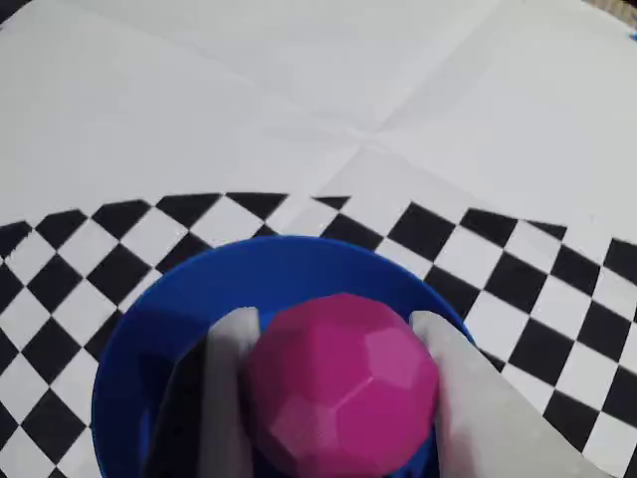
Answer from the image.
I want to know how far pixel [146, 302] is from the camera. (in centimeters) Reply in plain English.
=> 13.5 cm from the camera.
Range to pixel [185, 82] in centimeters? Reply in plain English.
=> Maybe 24.4 cm.
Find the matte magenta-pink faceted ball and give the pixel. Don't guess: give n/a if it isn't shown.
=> [344, 383]
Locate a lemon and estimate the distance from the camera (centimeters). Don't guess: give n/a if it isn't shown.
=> n/a
